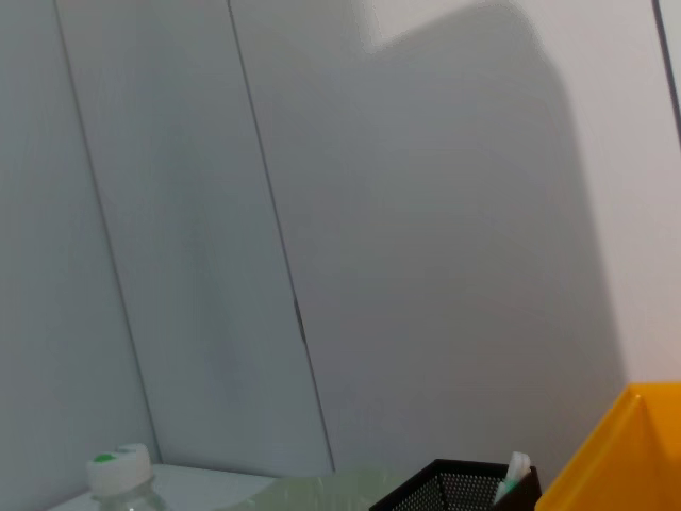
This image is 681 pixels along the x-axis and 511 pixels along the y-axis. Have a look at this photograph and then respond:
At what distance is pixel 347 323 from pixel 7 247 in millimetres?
501

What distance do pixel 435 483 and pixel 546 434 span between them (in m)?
0.15

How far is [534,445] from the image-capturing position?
53.2 centimetres

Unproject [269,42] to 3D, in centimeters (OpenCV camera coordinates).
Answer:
(-7.9, -21.8, 65.6)

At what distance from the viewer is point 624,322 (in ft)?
1.53

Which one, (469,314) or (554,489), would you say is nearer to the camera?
(554,489)

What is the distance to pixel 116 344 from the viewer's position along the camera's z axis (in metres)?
0.95

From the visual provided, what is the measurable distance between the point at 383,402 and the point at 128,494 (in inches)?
13.13

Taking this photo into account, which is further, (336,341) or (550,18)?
(336,341)

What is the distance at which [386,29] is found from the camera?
1.828 ft

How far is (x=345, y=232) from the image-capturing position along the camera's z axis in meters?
0.63

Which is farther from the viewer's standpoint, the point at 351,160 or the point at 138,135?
the point at 138,135

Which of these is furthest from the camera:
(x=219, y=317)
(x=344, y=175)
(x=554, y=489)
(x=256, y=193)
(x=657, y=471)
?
(x=219, y=317)

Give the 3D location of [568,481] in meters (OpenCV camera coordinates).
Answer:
(0.110, 0.112, 0.325)

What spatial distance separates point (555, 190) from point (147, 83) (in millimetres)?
552

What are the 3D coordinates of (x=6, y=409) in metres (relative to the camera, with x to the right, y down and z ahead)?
(-0.438, 0.196, 0.837)

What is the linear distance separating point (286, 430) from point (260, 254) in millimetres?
207

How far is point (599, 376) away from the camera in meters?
0.48

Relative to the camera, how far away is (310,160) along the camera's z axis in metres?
0.64

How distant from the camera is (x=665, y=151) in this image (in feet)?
1.41

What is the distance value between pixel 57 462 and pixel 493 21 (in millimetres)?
776

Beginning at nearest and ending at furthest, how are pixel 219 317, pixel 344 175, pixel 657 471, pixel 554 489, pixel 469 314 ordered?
1. pixel 554 489
2. pixel 657 471
3. pixel 469 314
4. pixel 344 175
5. pixel 219 317

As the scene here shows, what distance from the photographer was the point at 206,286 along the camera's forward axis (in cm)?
80.5
